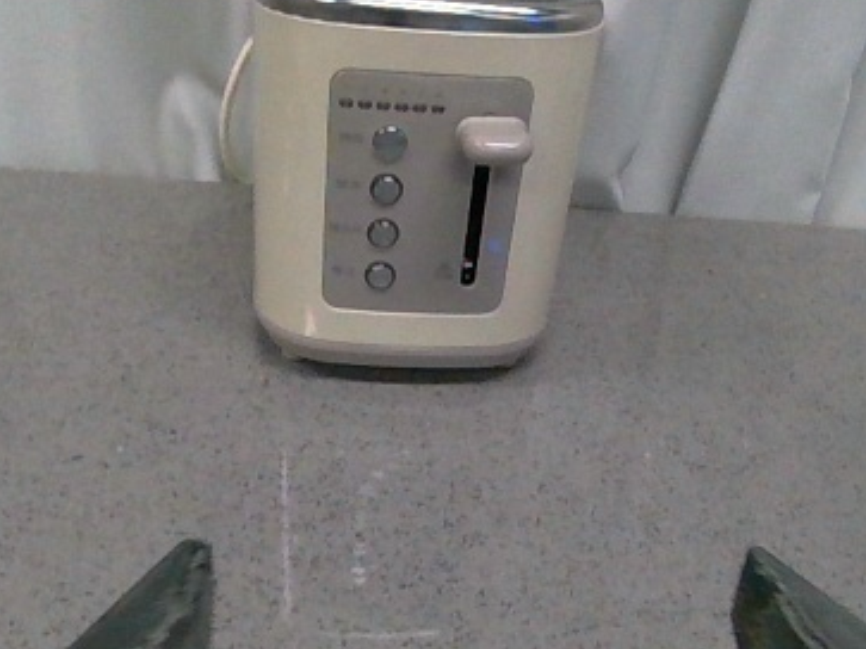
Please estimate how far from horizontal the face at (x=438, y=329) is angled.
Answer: 90 deg.
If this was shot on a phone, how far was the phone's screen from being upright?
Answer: 28 deg.
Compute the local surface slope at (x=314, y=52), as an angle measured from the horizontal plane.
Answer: 86 deg.
